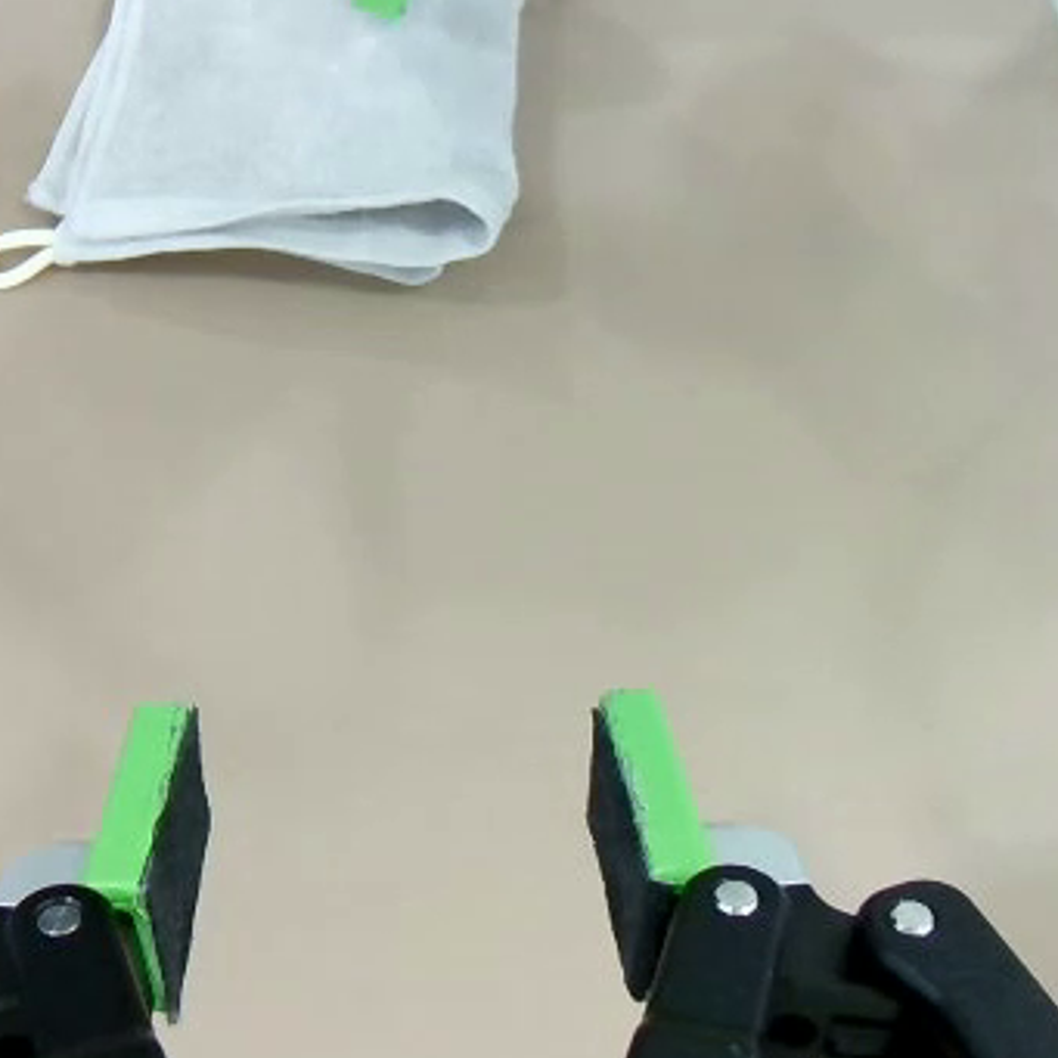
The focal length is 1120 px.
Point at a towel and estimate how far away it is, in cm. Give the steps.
Position in the image: (246, 110)
Edge pixels: (69, 107), (513, 107)
Span in pixels = 513 - 69 = 444 px
Real span ~ 19.7 cm
Distance = focal length * real span / span in pixels = 1120 * 19.7 / 444 = 49.7 cm
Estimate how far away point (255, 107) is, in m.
0.472
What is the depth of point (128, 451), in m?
0.414
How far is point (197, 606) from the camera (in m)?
0.396
